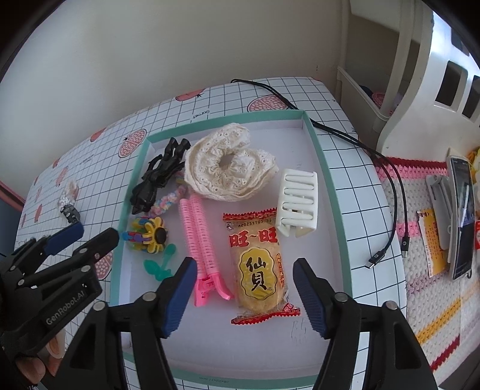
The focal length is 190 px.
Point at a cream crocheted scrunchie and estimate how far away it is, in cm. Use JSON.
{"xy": [252, 168], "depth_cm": 15.6}
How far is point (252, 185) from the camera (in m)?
0.155
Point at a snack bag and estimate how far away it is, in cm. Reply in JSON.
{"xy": [260, 286], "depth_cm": 13.4}
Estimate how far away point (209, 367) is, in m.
0.131
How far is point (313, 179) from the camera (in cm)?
14.1
